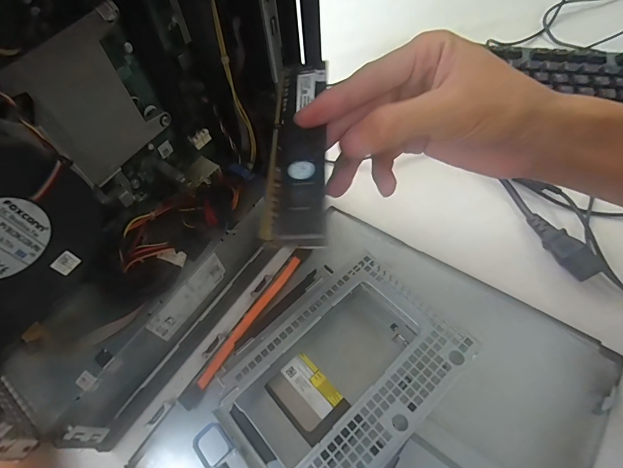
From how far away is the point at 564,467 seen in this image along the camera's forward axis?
26.7 cm

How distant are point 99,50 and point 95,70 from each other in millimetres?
11

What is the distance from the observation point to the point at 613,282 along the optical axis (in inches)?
12.84

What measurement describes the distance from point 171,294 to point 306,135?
6.68 inches

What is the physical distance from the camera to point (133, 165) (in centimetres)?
26.8

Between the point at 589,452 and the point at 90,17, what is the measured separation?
423mm

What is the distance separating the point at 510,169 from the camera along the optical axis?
0.232 m

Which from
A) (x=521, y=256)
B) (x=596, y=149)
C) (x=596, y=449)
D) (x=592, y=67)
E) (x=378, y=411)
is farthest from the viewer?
(x=592, y=67)

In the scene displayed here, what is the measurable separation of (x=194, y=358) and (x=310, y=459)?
0.136 meters

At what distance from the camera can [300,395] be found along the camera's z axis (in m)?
0.282

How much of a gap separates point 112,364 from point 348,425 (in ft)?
0.568

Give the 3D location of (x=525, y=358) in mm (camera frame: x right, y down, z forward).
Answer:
(172, 101, 307)

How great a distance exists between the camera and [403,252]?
0.354m

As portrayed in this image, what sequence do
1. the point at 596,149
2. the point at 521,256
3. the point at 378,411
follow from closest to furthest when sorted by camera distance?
the point at 596,149, the point at 378,411, the point at 521,256

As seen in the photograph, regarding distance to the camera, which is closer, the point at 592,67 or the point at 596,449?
the point at 596,449

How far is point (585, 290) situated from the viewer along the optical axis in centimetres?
32.9

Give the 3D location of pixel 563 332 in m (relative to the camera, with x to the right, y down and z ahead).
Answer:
(0.203, 0.080, 0.310)

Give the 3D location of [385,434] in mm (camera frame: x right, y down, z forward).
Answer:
(46, 130, 236)

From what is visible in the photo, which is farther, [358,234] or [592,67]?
[592,67]

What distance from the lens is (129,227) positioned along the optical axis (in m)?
0.262

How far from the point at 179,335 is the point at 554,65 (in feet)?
1.642

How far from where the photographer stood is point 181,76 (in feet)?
0.843
